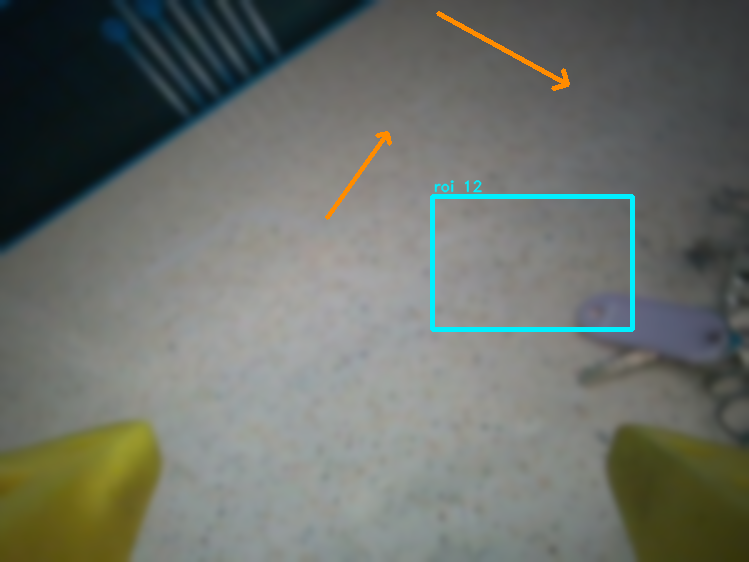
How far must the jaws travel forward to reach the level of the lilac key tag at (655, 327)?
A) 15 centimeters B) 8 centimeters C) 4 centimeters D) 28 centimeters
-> B
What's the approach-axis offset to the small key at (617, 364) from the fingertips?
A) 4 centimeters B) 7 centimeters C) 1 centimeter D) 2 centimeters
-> B
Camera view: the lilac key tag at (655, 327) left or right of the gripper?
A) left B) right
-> B
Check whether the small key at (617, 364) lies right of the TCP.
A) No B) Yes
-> B
